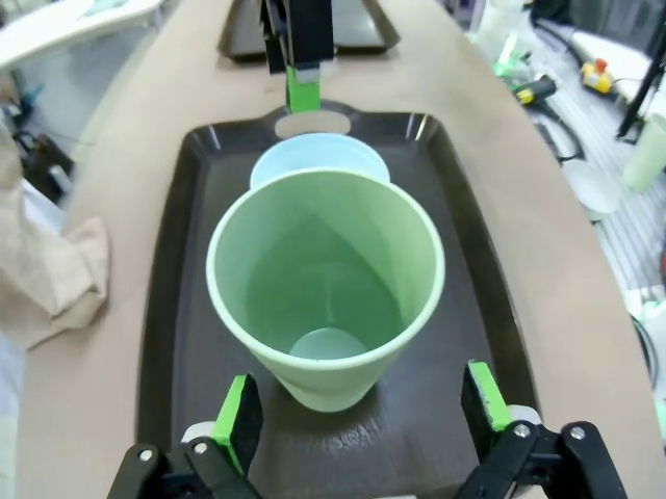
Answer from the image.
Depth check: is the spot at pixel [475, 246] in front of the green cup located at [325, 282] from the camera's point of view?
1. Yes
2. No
2
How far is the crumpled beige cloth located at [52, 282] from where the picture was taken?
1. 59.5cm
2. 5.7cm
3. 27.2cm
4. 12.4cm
3
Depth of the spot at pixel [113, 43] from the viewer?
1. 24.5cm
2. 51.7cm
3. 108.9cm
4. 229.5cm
4
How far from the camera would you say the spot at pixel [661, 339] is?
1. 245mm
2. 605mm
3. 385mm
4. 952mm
3
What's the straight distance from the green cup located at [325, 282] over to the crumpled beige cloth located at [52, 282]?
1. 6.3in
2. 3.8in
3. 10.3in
3
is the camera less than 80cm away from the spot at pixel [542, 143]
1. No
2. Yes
2
